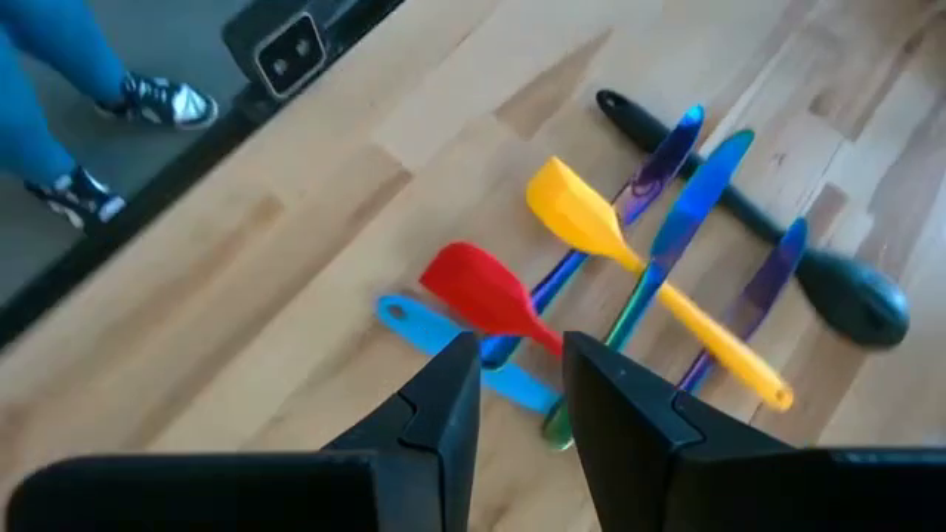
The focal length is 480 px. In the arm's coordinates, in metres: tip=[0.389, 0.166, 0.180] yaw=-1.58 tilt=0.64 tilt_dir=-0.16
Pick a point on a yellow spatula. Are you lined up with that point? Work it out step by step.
Yellow spatula: at (569, 207)
Spot straight below the gripper: (466, 378)
Offset right in the image: about 0.060 m
Offset up in the image: about 0.100 m
Image right, in the arm's axes = (cos(yaw), sin(yaw)) = (cos(-1.58), sin(-1.58)) = (-0.009, -1.000)
Image up, in the arm's axes = (-sin(yaw), cos(yaw)) = (1.000, -0.009)
Move = offset right * image right + offset up * image up = 0.060 * (-0.009, -1.000) + 0.100 * (1.000, -0.009) = (0.099, -0.061) m
New position = tip + move = (0.389, 0.166) + (0.099, -0.061) = (0.488, 0.105) m
Length of the move = sqrt(0.099^2 + (-0.061)^2) = 0.116 m
Lined up (within 0.02 m)? 0.116 >= 0.02, so no
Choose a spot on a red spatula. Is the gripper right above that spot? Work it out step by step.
Red spatula: at (467, 278)
Spot straight below the gripper: (466, 378)
Offset right in the image: about -0.002 m
Offset up in the image: about 0.055 m
Image right, in the arm's axes = (cos(yaw), sin(yaw)) = (cos(-1.58), sin(-1.58)) = (-0.009, -1.000)
Image up, in the arm's axes = (-sin(yaw), cos(yaw)) = (1.000, -0.009)
Move = offset right * image right + offset up * image up = -0.002 * (-0.009, -1.000) + 0.055 * (1.000, -0.009) = (0.055, 0.002) m
New position = tip + move = (0.389, 0.166) + (0.055, 0.002) = (0.444, 0.168) m
Length of the move = sqrt(0.055^2 + 0.002^2) = 0.055 m
Lined up (within 0.02 m)? 0.055 >= 0.02, so no
